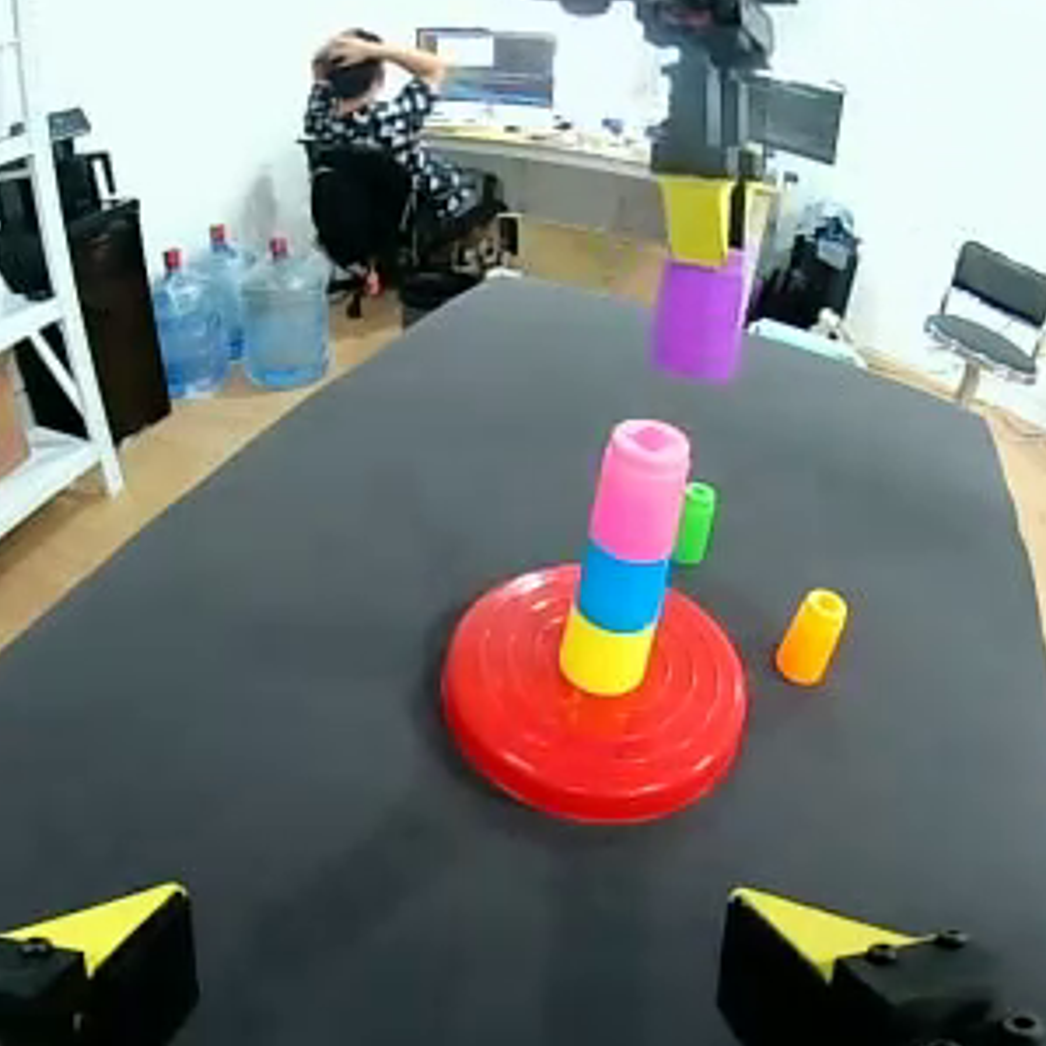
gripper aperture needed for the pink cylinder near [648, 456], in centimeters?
It's about 3.6 cm across.

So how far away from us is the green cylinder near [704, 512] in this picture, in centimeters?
Looks like 47.6 cm.

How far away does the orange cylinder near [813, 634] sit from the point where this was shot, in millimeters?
406 mm or so.

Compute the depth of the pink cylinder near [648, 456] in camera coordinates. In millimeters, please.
About 295 mm from the camera.

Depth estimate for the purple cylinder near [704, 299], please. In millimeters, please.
It's roughly 248 mm from the lens.

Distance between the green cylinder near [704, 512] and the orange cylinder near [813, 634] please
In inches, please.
Straight line: 4.6 in.

